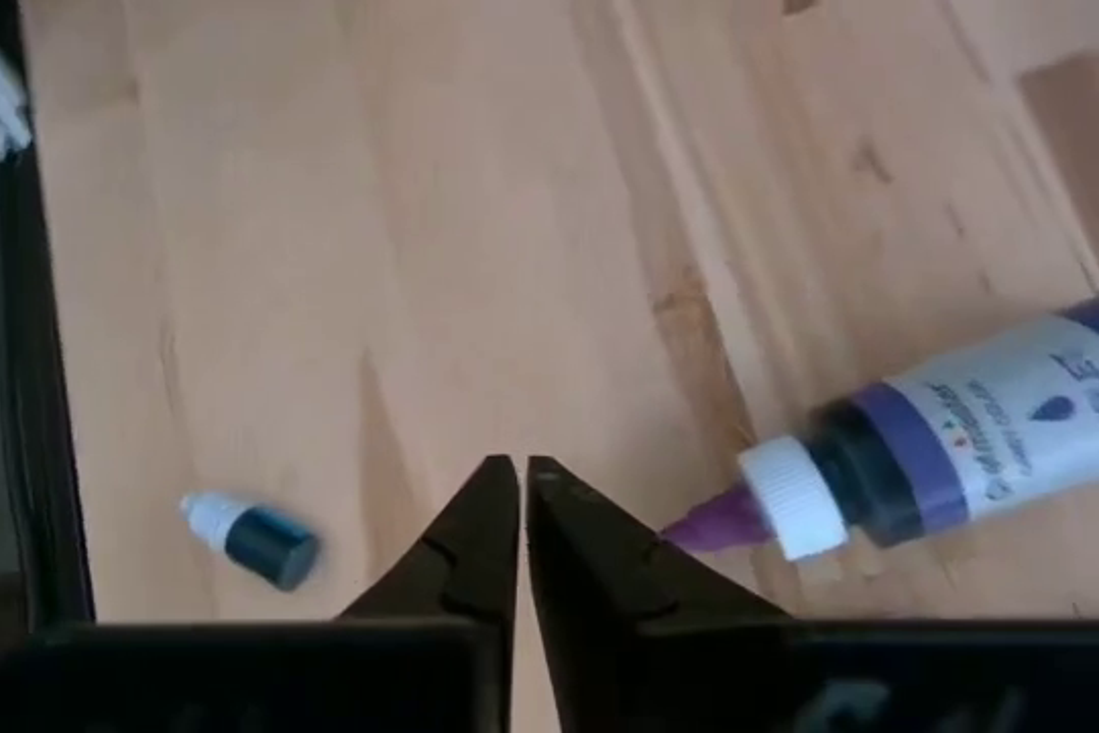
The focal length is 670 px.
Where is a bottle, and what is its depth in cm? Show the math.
Position in the image: (961, 438)
Edge pixels: (870, 385), (925, 534)
Span in pixels = √((925 − 870)² + (534 − 385)²) = 159 px
Physical span ≈ 3.4 cm
Distance = focal length × physical span / span in pixels = 670 × 3.4 / 159 = 14.3 cm
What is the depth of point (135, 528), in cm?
23.6
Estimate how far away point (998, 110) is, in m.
0.171
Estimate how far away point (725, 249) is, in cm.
18.7
